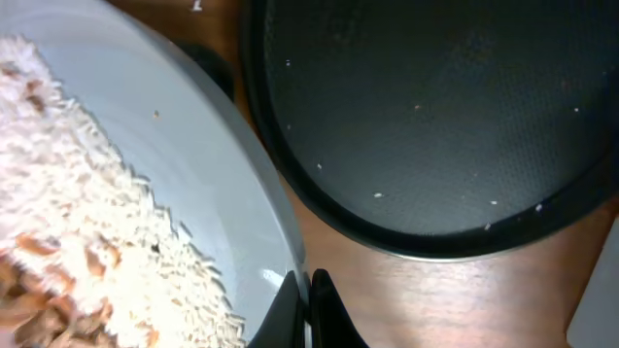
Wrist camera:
**Question:** What's the camera depth reading for the spot at 351,275? Tell me briefly.
**Answer:** Roughly 31.0 centimetres.

**Question:** How much distance separates the camera from the spot at 223,35? Tell me briefly.
**Answer:** Somewhere near 23.8 centimetres.

**Question:** From this vantage point, how far off is the spot at 483,231? Tell me briefly.
**Answer:** 30.0 centimetres, roughly.

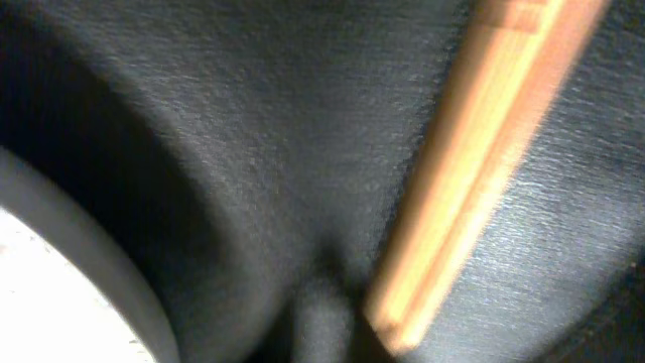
**Question:** What's the camera depth reading for the spot at 411,238? Tell me briefly.
**Answer:** Roughly 8.5 centimetres.

**Question:** How much distance separates the camera from the spot at 256,290? Tell me briefly.
**Answer:** Somewhere near 10.4 centimetres.

**Question:** From this vantage point, how far off is the spot at 408,142? Tell me briefly.
**Answer:** 7.8 centimetres, roughly.

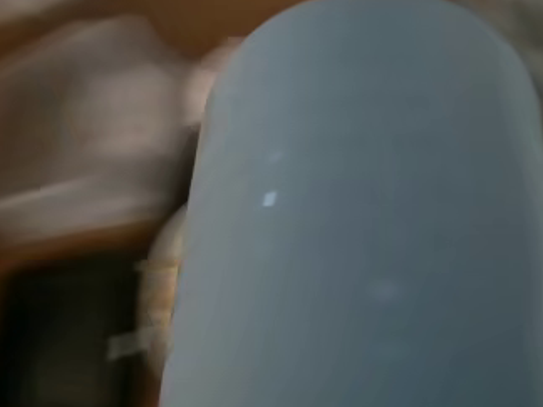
**Question:** What's the camera depth reading for the spot at 36,399? Tell me briefly.
**Answer:** Roughly 65.7 centimetres.

**Question:** How much distance separates the camera from the spot at 371,406? Tell me briefly.
**Answer:** Somewhere near 5.8 centimetres.

**Question:** From this vantage point, how far off is the spot at 466,382? Tell me briefly.
**Answer:** 5.8 centimetres, roughly.

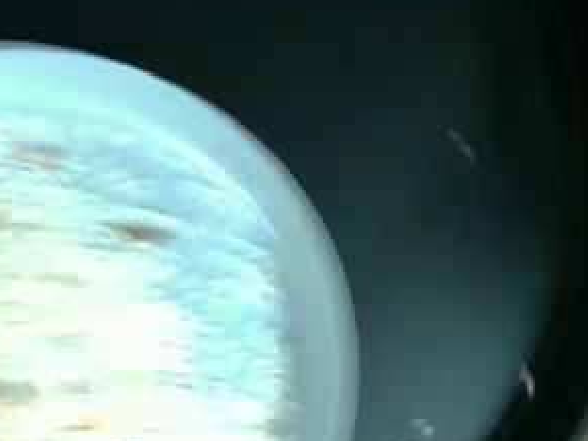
**Question:** What's the camera depth reading for the spot at 472,254? Tell me briefly.
**Answer:** Roughly 25.3 centimetres.

**Question:** How much distance separates the camera from the spot at 227,56? Tell me briefly.
**Answer:** Somewhere near 22.9 centimetres.

**Question:** From this vantage point, how far off is the spot at 546,358? Tell me briefly.
**Answer:** 25.8 centimetres, roughly.

